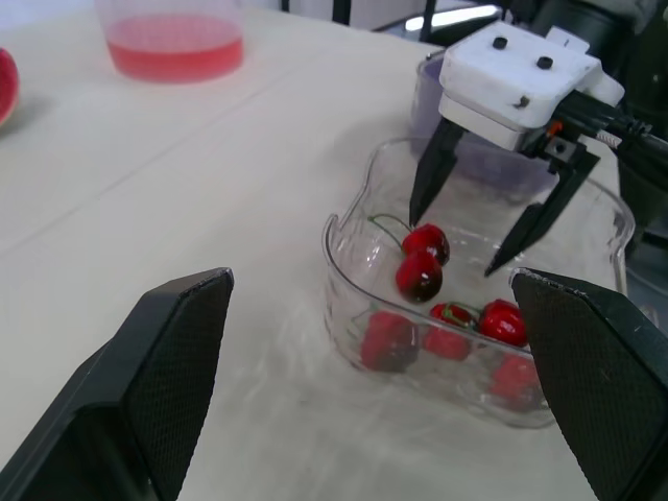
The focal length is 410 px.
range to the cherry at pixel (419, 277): 25.2 cm.
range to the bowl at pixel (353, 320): 22.8 cm.
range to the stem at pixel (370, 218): 31.3 cm.
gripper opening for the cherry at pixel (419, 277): 2.9 cm.
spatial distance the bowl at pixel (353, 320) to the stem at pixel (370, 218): 10.7 cm.
